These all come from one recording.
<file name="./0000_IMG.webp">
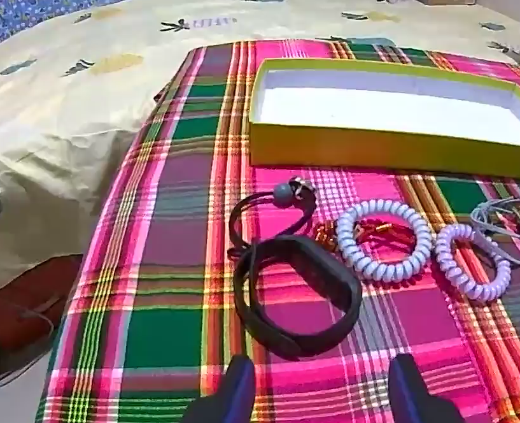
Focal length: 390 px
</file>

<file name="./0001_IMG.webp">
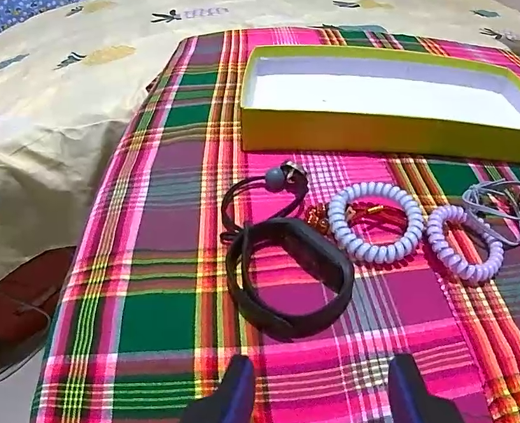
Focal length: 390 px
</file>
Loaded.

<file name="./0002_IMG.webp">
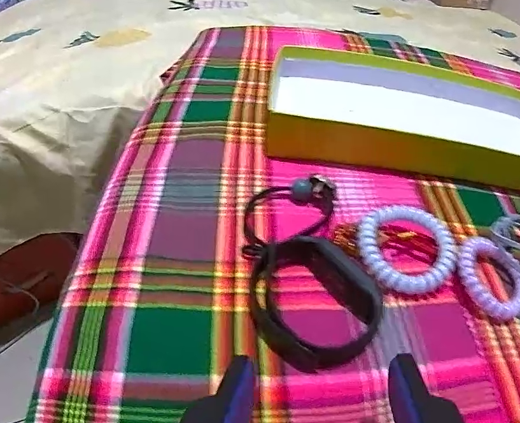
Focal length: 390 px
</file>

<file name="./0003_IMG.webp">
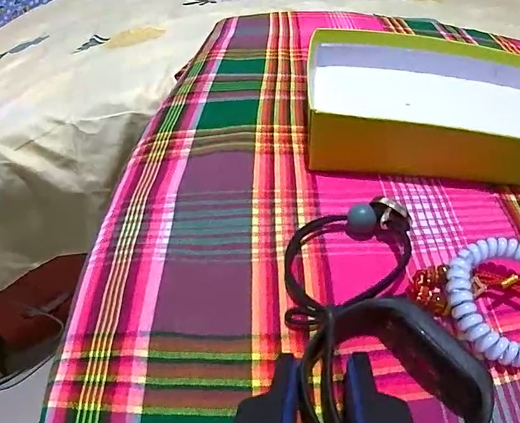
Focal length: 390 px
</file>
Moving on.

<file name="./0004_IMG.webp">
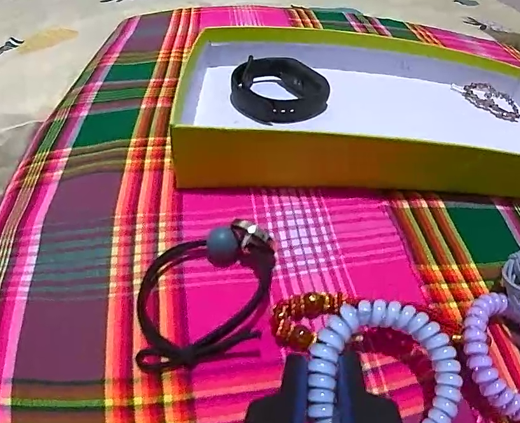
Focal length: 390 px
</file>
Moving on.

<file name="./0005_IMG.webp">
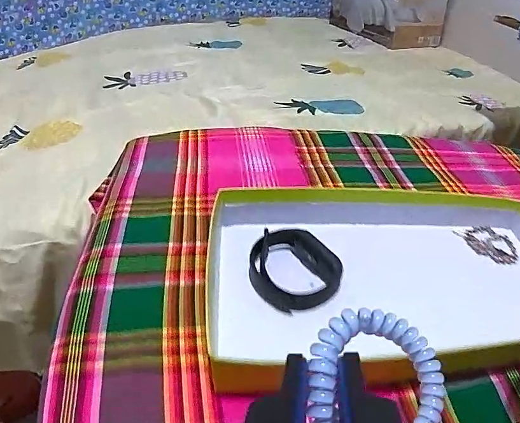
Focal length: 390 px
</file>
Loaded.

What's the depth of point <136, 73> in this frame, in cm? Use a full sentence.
Looking through the camera, point <136, 73> is about 89.5cm away.
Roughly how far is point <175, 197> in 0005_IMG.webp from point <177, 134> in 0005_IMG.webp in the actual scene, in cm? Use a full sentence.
A string stretched from point <175, 197> in 0005_IMG.webp to point <177, 134> in 0005_IMG.webp would measure 12.5cm.
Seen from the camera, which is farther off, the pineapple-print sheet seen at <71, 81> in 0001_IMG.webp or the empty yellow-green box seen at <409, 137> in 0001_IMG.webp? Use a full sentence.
Looking at the pineapple-print sheet seen at <71, 81> in 0001_IMG.webp and the empty yellow-green box seen at <409, 137> in 0001_IMG.webp, the one further back is the pineapple-print sheet.
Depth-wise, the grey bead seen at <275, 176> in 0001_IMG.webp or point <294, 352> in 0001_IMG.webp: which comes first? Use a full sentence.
Measured from the camera, the closer of the grey bead seen at <275, 176> in 0001_IMG.webp and point <294, 352> in 0001_IMG.webp is point <294, 352> in 0001_IMG.webp.
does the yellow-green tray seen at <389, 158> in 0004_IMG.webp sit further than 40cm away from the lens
no
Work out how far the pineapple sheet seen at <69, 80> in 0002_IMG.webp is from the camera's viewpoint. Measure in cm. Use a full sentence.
Along the camera's viewing axis, the pineapple sheet seen at <69, 80> in 0002_IMG.webp is 52.8cm out.
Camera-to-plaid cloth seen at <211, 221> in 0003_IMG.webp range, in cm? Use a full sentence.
The distance from the camera to the plaid cloth seen at <211, 221> in 0003_IMG.webp is 17.5cm.
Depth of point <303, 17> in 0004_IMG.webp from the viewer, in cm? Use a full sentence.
The depth of point <303, 17> in 0004_IMG.webp is 39.6cm.
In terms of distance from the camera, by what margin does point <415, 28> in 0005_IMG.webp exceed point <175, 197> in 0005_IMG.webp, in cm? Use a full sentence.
From the viewpoint, point <415, 28> in 0005_IMG.webp is farther than point <175, 197> in 0005_IMG.webp by approximately 98.7cm.
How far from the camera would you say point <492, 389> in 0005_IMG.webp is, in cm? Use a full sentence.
The camera depth at point <492, 389> in 0005_IMG.webp is 19.1cm.
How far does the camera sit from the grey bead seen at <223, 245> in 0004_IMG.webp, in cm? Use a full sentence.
The grey bead seen at <223, 245> in 0004_IMG.webp is at a depth of 15.0cm.
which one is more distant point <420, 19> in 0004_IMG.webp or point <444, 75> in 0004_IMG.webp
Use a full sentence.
Of point <420, 19> in 0004_IMG.webp and point <444, 75> in 0004_IMG.webp, the more distant from the viewpoint is point <420, 19> in 0004_IMG.webp.
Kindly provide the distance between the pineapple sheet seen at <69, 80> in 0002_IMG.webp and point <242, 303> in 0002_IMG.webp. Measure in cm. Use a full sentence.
The estimated distance from point <242, 303> in 0002_IMG.webp to the pineapple sheet seen at <69, 80> in 0002_IMG.webp is 51.6cm.
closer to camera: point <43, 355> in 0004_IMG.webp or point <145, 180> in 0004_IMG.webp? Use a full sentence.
Of point <43, 355> in 0004_IMG.webp and point <145, 180> in 0004_IMG.webp, the camera is closer to point <43, 355> in 0004_IMG.webp.
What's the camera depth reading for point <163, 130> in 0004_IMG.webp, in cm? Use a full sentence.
Looking through the camera, point <163, 130> in 0004_IMG.webp is about 22.1cm away.
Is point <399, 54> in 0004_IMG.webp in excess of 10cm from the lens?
yes
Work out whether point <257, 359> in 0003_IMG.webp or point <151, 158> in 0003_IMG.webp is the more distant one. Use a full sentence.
Comparing how far point <257, 359> in 0003_IMG.webp and point <151, 158> in 0003_IMG.webp are from the camera, the farther is point <151, 158> in 0003_IMG.webp.
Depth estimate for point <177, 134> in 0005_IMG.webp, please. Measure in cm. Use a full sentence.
The camera sees point <177, 134> in 0005_IMG.webp at a depth of 43.9cm.
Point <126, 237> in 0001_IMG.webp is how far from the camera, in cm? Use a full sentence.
Point <126, 237> in 0001_IMG.webp appears at a camera distance of 22.0cm.
